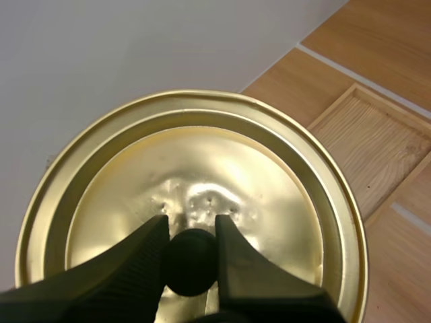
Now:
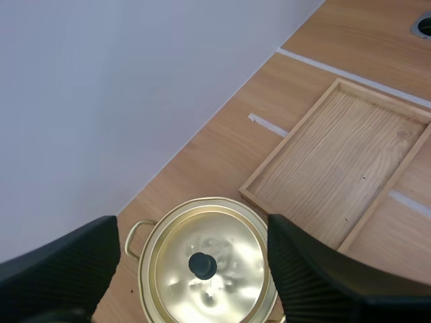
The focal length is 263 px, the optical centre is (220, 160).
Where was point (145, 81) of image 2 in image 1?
[164, 66]
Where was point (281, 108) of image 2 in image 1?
[294, 107]
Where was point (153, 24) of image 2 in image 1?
[180, 8]
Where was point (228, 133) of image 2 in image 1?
hidden
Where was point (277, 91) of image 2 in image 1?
[292, 89]
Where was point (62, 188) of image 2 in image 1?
hidden
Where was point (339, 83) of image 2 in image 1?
[356, 89]
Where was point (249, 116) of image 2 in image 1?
hidden
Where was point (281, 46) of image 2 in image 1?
[301, 42]
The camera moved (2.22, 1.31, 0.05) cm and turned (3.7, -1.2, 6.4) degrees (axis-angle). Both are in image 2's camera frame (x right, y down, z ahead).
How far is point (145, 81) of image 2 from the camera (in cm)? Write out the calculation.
Same point in image 1: (164, 66)
Lens distortion: small
Without the rotation = (164, 66) rotated by (-3.7, 1.2, -6.4) degrees = (162, 91)
Shift in x = 162 - 145 = 17 px
Pixels from centre = 162 - 220 = -58 px
Depth = (focal length * move right - pixels from centre * move ahead) / shift = (263 * 2.22 - (-58) * 0.05) / 17 = (583.86 - (-2.9)) / 17 = 586.76 / 17 = 34.5 cm
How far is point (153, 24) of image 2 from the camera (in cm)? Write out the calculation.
Same point in image 1: (180, 8)
Lens distortion: small
Without the rotation = (180, 8) rotated by (-3.7, 1.2, -6.4) degrees = (172, 35)
Shift in x = 172 - 153 = 19 px
Pixels from centre = 172 - 220 = -48 px
Depth = (focal length * move right - pixels from centre * move ahead) / shift = (263 * 2.22 - (-48) * 0.05) / 19 = (583.86 - (-2.4)) / 19 = 586.26 / 19 = 30.9 cm
